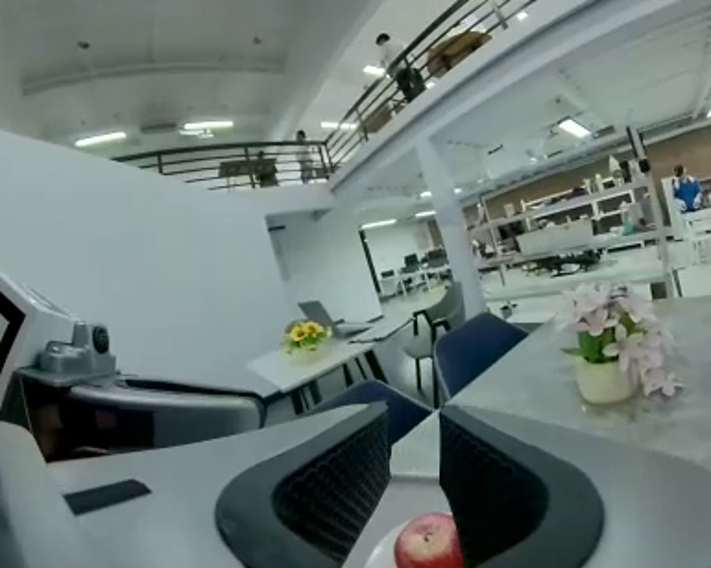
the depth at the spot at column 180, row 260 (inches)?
91.4 inches
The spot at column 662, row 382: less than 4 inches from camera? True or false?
false
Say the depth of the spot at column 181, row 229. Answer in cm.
237.3 centimetres
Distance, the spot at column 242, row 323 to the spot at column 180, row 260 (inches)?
31.1 inches
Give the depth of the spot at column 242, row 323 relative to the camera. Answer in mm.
2612 millimetres
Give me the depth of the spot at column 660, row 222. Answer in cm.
129.5 centimetres
